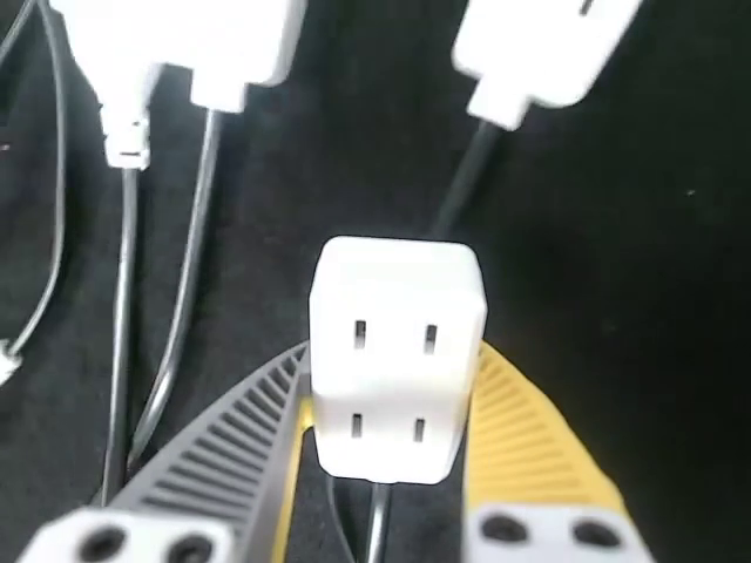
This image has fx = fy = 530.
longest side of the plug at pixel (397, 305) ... 5.6 centimetres.
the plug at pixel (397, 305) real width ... 3.4 centimetres.
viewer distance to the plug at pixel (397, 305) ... 10.1 centimetres.
